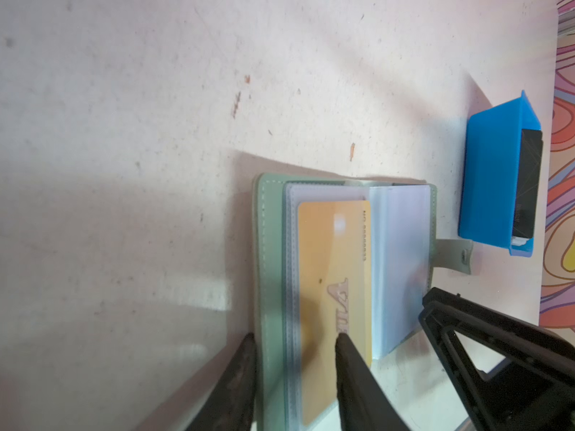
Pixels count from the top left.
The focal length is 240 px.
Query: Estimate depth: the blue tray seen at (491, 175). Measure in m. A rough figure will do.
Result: 0.20 m from the camera.
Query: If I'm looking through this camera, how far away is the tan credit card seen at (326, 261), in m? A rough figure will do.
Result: It's 0.10 m away.
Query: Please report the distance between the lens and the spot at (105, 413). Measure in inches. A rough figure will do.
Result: The camera is 3 in from the spot at (105, 413).
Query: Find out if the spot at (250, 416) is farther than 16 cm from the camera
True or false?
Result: False.
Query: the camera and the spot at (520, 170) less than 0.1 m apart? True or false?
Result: False.
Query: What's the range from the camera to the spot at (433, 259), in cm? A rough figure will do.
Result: I'd estimate 18 cm.
